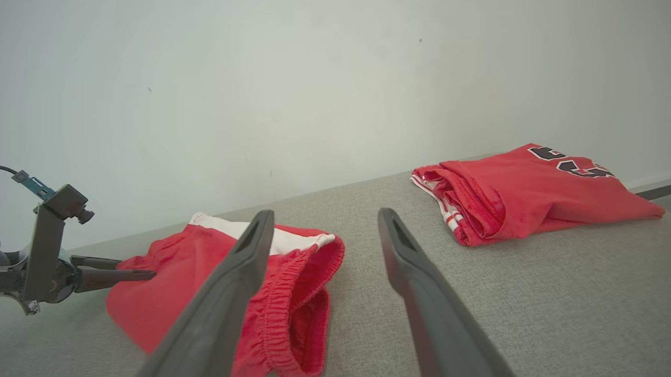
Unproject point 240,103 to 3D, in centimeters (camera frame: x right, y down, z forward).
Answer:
(-20.4, -18.3, 57.7)

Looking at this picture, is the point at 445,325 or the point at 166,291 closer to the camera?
the point at 445,325

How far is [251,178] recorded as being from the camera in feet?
2.10

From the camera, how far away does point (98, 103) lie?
0.56 metres

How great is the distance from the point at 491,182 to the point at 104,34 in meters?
0.73

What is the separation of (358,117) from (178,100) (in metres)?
0.39

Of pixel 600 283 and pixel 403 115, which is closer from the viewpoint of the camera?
pixel 600 283

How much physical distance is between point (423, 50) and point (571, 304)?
0.53 m

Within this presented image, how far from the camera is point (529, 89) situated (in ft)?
1.93

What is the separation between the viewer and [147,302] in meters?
0.25

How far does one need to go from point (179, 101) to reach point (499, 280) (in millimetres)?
651

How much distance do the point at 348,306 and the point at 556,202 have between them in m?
0.22

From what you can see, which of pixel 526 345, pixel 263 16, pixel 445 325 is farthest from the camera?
pixel 263 16

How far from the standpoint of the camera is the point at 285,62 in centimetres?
55.1

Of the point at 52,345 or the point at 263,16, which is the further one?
the point at 263,16

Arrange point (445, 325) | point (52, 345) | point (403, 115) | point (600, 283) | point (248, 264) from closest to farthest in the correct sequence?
point (445, 325)
point (248, 264)
point (600, 283)
point (52, 345)
point (403, 115)

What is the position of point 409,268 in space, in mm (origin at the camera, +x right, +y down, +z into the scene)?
(23, 24, 77)

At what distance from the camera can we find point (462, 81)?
579 millimetres

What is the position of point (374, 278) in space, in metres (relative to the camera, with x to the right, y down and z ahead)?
(0.037, 0.085, 0.239)

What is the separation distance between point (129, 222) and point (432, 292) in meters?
0.83

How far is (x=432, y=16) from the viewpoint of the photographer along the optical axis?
532mm

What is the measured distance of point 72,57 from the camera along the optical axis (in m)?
0.53

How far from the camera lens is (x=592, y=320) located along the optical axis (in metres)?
0.17
